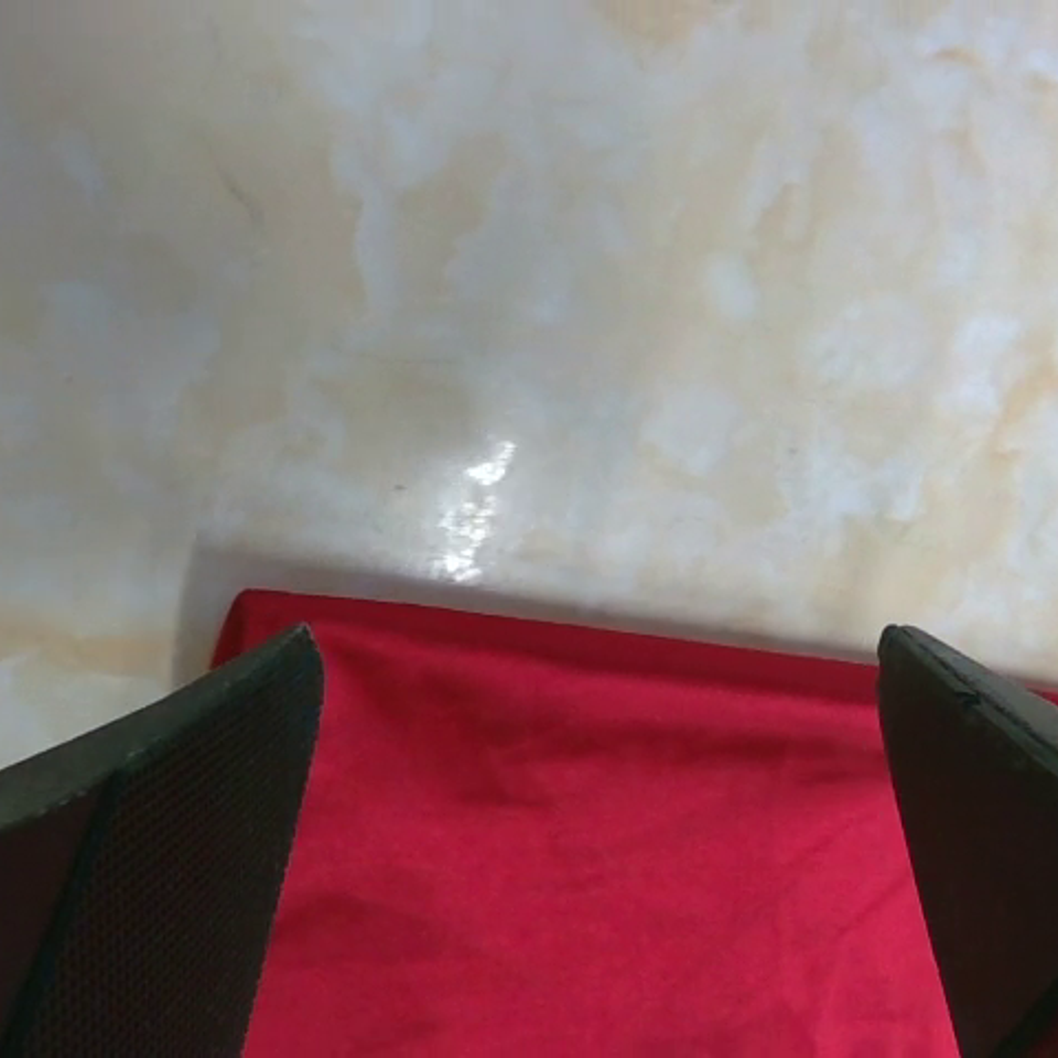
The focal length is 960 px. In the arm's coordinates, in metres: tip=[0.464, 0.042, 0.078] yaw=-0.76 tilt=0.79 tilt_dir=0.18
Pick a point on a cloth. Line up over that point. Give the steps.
Cloth: pixel (600, 871)
Where the gripper would land: (458, 562)
Gap right in the image ≈ 0.038 m
Gap up in the image ≈ -0.089 m
Image right, in the arm's axes = (cos(yaw), sin(yaw)) = (cos(-0.76), sin(-0.76)) = (0.725, -0.689)
Image up, in the arm's axes = (-sin(yaw), cos(yaw)) = (0.689, 0.725)
Move = gap right · image right + gap up · image up = 0.038 · (0.725, -0.689) + (-0.089) · (0.689, 0.725) = (-0.034, -0.091) m
Goal = tip + move = (0.464, 0.042) + (-0.034, -0.091) = (0.430, -0.049) m
Length of the move = √((-0.034)² + (-0.091)²) = 0.097 m
Lined up before the move (within 0.02 m)? 0.097 ≥ 0.02, so no
